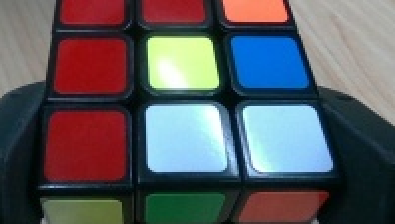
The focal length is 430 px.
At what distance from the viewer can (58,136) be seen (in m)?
0.070

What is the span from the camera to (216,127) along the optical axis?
7.5cm

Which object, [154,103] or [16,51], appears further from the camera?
[16,51]

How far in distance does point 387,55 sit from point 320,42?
1.27 inches

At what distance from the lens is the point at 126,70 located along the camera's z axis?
0.080 meters

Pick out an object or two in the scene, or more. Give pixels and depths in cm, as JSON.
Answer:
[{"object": "cube", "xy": [184, 127], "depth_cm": 7.4}]

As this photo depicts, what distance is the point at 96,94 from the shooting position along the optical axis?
76mm

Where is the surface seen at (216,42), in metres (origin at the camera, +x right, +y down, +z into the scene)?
(0.003, -0.014, 0.088)

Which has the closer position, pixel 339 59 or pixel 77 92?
pixel 77 92

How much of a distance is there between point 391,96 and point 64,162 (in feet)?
0.577

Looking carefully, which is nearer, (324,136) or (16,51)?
(324,136)

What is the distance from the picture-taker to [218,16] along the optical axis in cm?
9.2

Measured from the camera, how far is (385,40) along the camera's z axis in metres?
0.230

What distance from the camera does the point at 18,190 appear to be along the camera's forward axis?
0.064 meters

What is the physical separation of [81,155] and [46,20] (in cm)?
15.2

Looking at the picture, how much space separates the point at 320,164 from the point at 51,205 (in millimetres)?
45

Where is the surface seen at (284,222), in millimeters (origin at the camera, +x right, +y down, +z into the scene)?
(15, 20, 83)

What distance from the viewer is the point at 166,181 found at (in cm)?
6.9
